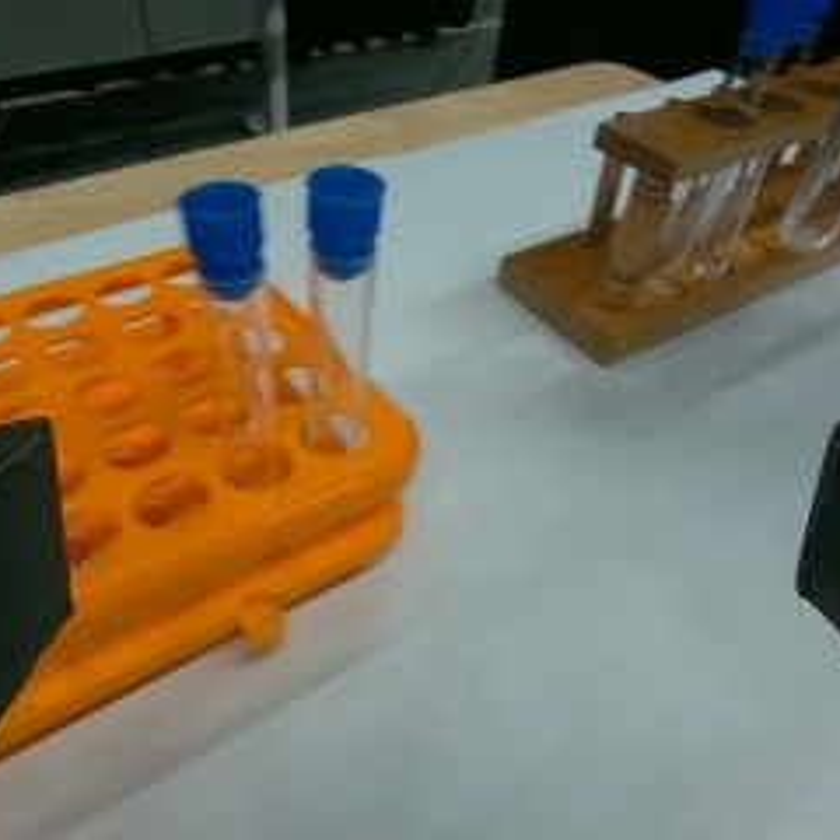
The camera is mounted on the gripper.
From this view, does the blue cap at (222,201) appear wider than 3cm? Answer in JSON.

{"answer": false}

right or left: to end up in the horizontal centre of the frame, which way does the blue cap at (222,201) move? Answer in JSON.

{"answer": "right"}

